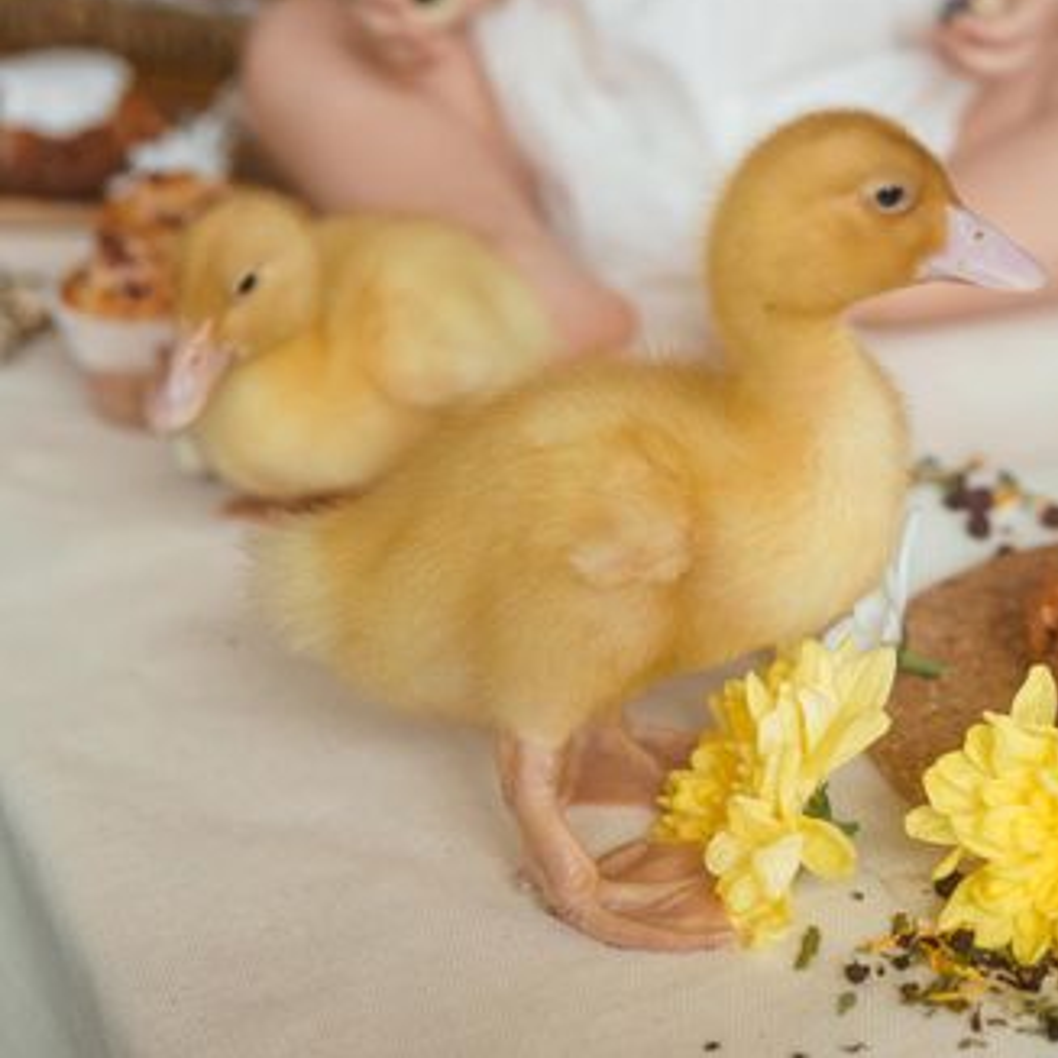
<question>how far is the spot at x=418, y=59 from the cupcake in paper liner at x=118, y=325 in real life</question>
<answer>I'd say 15.9 centimetres.</answer>
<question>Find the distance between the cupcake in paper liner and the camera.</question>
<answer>Somewhere near 87.3 centimetres.</answer>
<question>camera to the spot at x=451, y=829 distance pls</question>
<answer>68.7 centimetres, roughly.</answer>
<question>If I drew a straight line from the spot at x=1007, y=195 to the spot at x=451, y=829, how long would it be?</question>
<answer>That's roughly 31.1 centimetres.</answer>
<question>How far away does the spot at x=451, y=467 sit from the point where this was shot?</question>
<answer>65.6 centimetres or so.</answer>
